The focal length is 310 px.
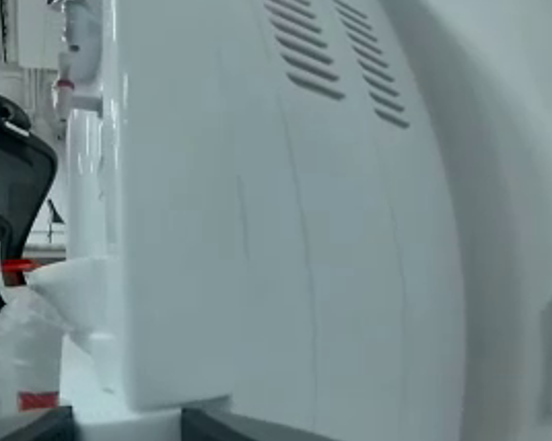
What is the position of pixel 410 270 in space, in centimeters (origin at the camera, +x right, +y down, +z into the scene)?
(8.6, 2.9, 20.7)

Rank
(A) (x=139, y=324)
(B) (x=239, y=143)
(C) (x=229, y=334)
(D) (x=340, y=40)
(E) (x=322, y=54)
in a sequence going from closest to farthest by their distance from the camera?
1. (A) (x=139, y=324)
2. (C) (x=229, y=334)
3. (B) (x=239, y=143)
4. (E) (x=322, y=54)
5. (D) (x=340, y=40)

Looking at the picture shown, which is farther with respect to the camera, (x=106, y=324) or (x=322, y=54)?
(x=322, y=54)

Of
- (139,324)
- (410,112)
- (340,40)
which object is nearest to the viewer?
(139,324)

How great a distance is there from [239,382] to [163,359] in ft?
0.107

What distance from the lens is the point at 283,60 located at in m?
0.175

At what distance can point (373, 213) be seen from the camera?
19.1 centimetres

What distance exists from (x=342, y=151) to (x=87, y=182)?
0.882 ft

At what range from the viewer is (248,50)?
159mm

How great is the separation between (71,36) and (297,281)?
0.234m

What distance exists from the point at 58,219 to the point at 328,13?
2.353 metres

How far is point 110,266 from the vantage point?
100mm

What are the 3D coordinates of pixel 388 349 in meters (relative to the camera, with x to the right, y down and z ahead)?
(0.066, 0.068, 0.176)

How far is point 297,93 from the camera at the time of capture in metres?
0.174

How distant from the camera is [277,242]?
136 millimetres

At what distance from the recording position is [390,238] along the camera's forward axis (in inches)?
7.76

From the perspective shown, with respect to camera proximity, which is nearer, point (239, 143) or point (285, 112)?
point (239, 143)

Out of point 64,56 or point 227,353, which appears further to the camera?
point 64,56

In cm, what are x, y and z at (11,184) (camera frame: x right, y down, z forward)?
(-78.3, -13.7, 71.6)

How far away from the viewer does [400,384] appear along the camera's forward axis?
0.181 metres

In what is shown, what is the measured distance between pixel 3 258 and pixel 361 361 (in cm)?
93.7

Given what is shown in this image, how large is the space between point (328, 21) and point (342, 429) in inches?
9.90

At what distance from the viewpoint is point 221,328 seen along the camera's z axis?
0.359 ft
